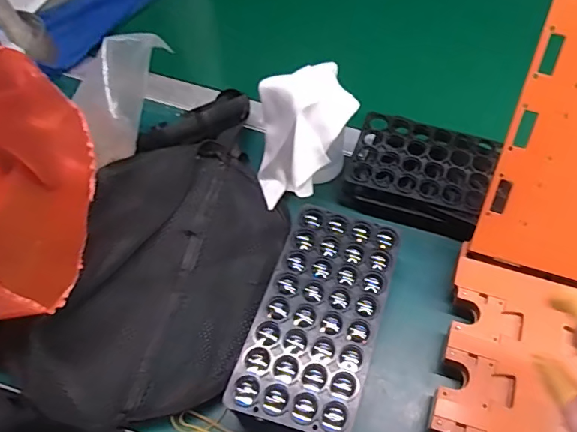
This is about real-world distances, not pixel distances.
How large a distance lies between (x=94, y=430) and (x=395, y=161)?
364mm

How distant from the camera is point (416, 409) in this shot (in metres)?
0.38

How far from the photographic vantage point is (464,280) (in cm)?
40.7

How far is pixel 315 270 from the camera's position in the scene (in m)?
0.40

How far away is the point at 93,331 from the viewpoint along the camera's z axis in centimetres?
41.4

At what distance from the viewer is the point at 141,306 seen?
0.44 m

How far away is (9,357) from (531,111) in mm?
482

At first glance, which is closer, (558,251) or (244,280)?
(558,251)

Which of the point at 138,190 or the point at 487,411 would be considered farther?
the point at 138,190

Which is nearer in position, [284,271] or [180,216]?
[284,271]

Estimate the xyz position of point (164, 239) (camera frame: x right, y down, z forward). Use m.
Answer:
(-0.115, 0.025, 0.460)

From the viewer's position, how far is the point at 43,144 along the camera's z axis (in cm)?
48.6

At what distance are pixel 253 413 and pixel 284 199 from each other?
230 mm

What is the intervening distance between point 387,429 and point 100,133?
374mm

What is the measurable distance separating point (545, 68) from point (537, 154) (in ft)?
0.23

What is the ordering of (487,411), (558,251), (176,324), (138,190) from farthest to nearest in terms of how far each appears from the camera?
(138,190) → (176,324) → (558,251) → (487,411)

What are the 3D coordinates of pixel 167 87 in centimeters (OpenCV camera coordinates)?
(-14.0, -15.1, 59.5)

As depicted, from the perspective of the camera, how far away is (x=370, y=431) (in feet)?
1.23

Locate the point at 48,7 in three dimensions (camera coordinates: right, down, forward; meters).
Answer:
(-0.320, -0.280, 0.713)

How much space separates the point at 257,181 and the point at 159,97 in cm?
17.4

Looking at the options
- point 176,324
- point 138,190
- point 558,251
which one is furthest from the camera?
point 138,190

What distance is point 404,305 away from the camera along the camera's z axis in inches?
17.22

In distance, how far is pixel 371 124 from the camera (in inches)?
19.83
